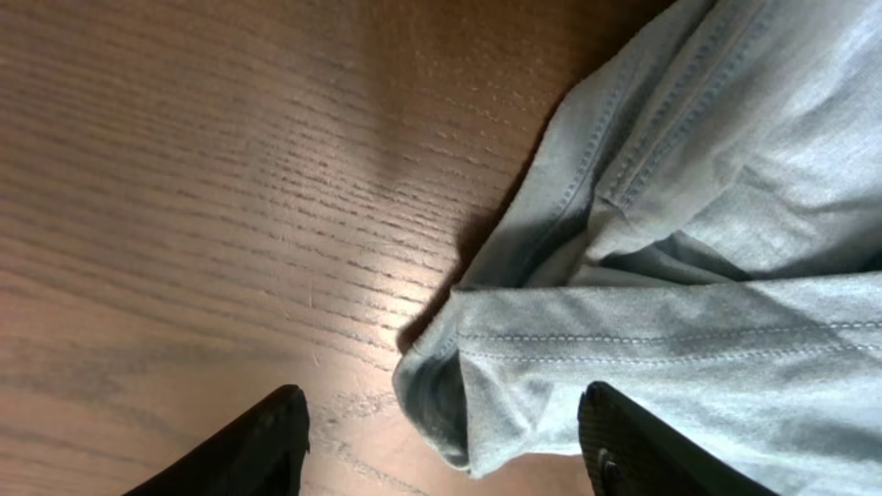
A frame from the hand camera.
L/R offset from the fingertips to the fabric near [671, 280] = Right 0.071 meters.
the fabric depth along approach from fingertips = 0.048 meters.
